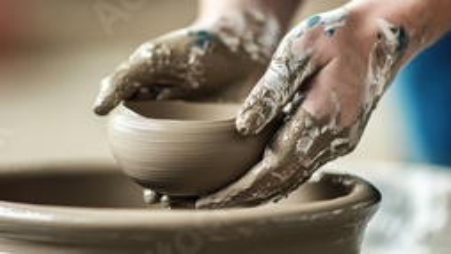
Operator: Report the longest visible dimension of the clay bowl located at column 181, row 146.
A. 11.1 cm
B. 2.4 cm
C. 5.1 cm
Robot: A. 11.1 cm
Operator: Camera distance of the rim of clay bowl located at column 125, row 219?
A. 53.1 cm
B. 105.1 cm
Robot: B. 105.1 cm
